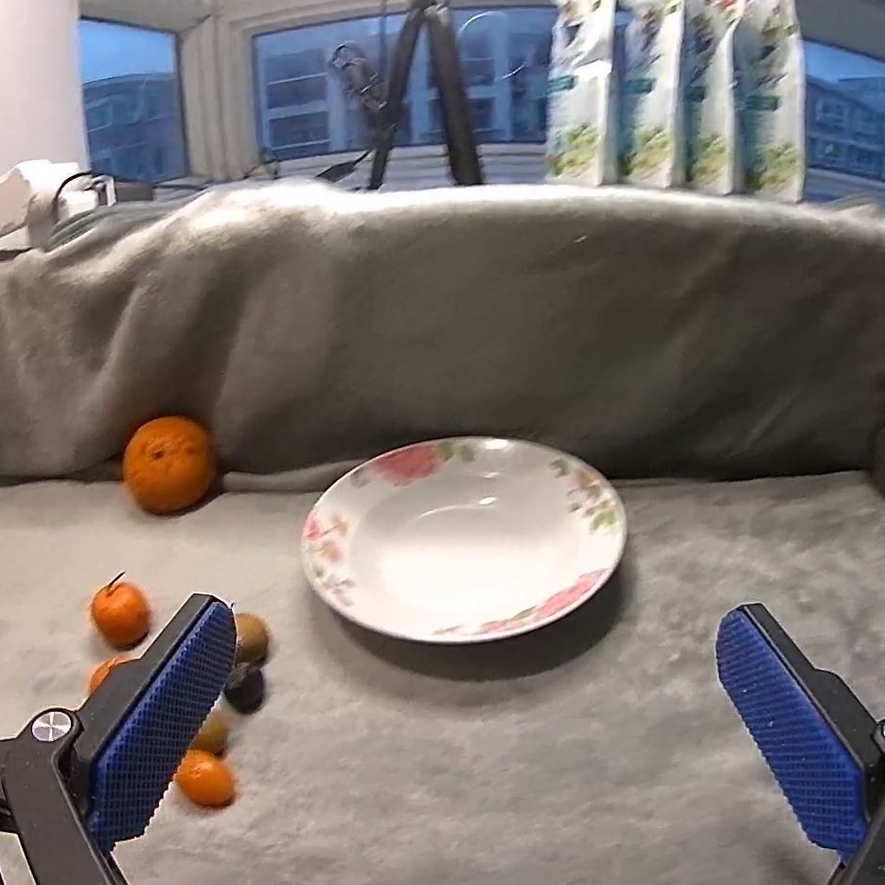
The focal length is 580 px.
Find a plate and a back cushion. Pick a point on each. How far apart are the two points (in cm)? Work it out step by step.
Plate: pixel (468, 538), depth ≈ 35.2 cm
Back cushion: pixel (468, 315), depth ≈ 35.3 cm
Difference in the image plane ≈ 13.6 cm
Depth difference = 35.3 − 35.2 = 0.1 cm
Straight-line distance = √(difference in the image plane² + depth difference²) = √(13.6² + 0.1²) = 13.6 cm
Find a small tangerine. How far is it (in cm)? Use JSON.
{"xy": [120, 610], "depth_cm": 27.0}
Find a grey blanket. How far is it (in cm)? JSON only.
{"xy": [515, 836], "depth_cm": 18.8}
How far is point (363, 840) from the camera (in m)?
0.19
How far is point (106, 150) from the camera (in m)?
0.76
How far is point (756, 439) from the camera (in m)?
0.38
